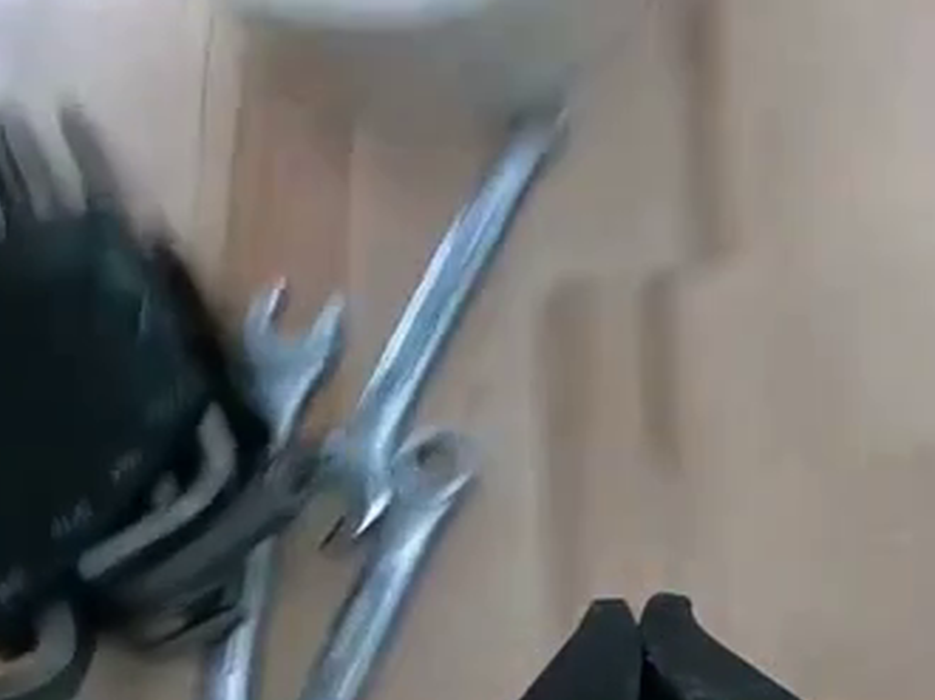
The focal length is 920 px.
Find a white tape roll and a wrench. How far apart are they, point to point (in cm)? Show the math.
White tape roll: at (426, 41), depth ≈ 19.3 cm
Wrench: at (432, 466), depth ≈ 19.2 cm
Offset across the image ≈ 9.0 cm
Depth offset = 19.3 - 19.2 = 0.1 cm
Distance = sqrt(offset across the image^2 + depth offset^2) = sqrt(9.0^2 + 0.1^2) = 9.0 cm
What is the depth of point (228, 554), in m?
0.164
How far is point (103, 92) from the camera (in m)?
0.229
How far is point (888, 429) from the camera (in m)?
0.181
